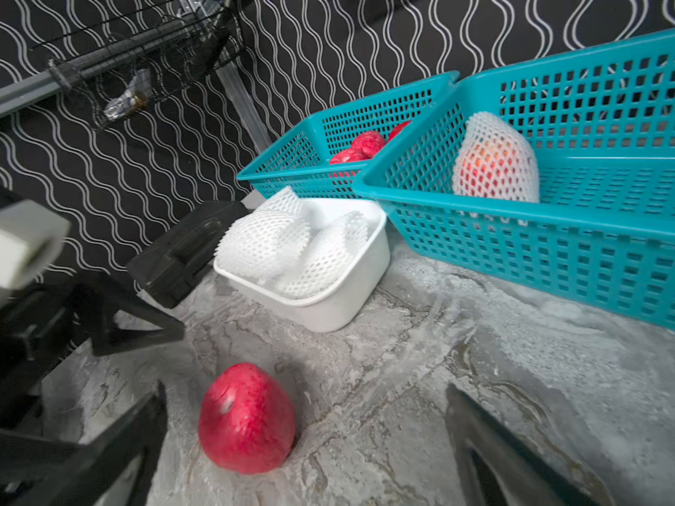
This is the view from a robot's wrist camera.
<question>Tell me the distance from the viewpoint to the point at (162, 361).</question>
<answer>Somewhere near 38.4 centimetres.</answer>
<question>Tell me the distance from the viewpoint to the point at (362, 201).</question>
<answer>Somewhere near 35.6 centimetres.</answer>
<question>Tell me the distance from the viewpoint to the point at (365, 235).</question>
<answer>Somewhere near 33.0 centimetres.</answer>
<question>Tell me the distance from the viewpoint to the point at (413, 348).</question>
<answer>Somewhere near 27.0 centimetres.</answer>
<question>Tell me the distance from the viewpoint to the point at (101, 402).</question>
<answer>Somewhere near 36.7 centimetres.</answer>
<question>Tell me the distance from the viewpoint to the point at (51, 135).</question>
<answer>Somewhere near 48.5 centimetres.</answer>
